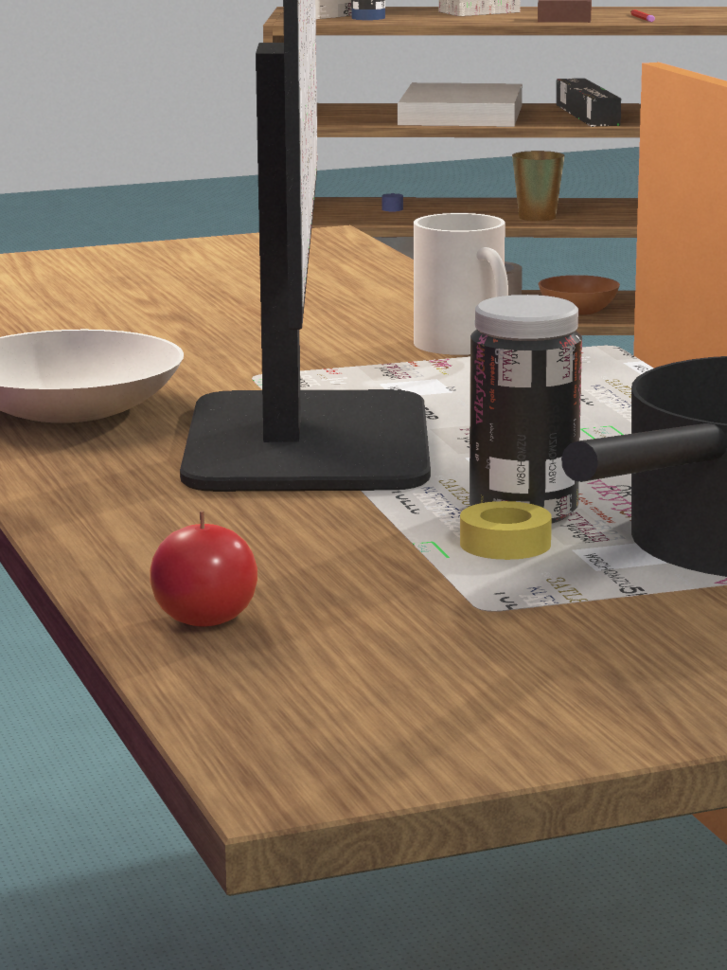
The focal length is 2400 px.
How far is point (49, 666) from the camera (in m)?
3.029
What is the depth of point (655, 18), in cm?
340.3
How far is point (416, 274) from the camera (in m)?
1.949
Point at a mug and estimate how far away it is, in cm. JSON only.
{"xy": [454, 277], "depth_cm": 192.6}
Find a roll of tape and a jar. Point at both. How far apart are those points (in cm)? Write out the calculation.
Roll of tape: pixel (505, 529), depth ≈ 146.9 cm
Jar: pixel (524, 402), depth ≈ 150.3 cm
Gap across the image ≈ 8.1 cm
Depth gap = 150.3 - 146.9 = 3.4 cm
Distance = √(gap across the image² + depth gap²) = √(8.1² + 3.4²) = 8.8 cm
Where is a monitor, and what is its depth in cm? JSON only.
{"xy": [321, 421], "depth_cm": 173.0}
